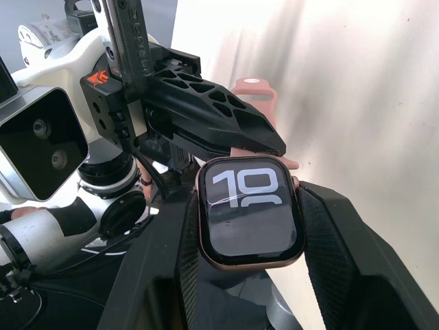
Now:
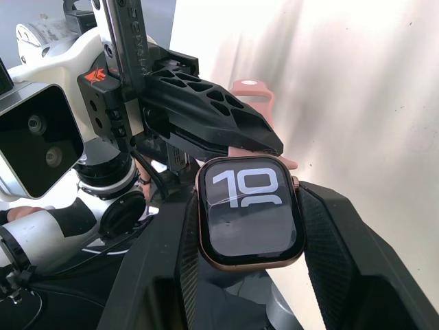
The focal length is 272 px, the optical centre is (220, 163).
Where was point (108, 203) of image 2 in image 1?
[108, 202]
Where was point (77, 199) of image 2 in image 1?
[78, 198]
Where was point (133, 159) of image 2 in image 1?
[134, 159]
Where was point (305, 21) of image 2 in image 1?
[304, 19]
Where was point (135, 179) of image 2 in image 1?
[136, 178]
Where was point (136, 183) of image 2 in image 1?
[136, 183]
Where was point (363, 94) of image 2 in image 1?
[362, 92]
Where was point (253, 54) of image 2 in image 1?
[253, 53]
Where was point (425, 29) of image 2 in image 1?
[424, 25]
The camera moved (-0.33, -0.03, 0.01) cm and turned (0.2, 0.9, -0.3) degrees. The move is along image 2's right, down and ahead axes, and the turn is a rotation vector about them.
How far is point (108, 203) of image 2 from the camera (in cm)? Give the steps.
Same point in image 1: (108, 202)
Lens distortion: small
Corrected for the turn = (108, 202) rotated by (-0.2, -0.9, 0.3) degrees = (103, 203)
Parallax in x = 103 - 108 = -5 px, too small to triangulate
Estimated depth ≈ 29.8 cm
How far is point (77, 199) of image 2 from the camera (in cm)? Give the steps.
Same point in image 1: (78, 198)
Lens distortion: small
Corrected for the turn = (78, 198) rotated by (-0.2, -0.9, 0.3) degrees = (72, 199)
Parallax in x = 72 - 77 = -5 px, too small to triangulate
Estimated depth ≈ 29.8 cm
